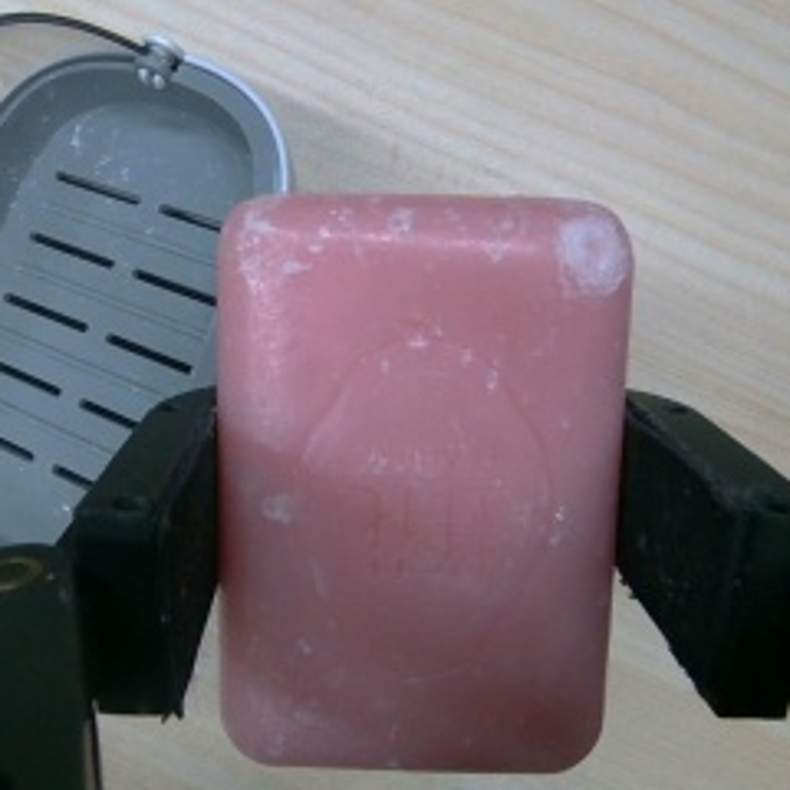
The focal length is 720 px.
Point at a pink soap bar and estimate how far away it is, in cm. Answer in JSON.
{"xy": [422, 320], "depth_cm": 8.3}
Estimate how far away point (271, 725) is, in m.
0.087
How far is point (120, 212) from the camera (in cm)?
16.7
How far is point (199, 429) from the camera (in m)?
0.088
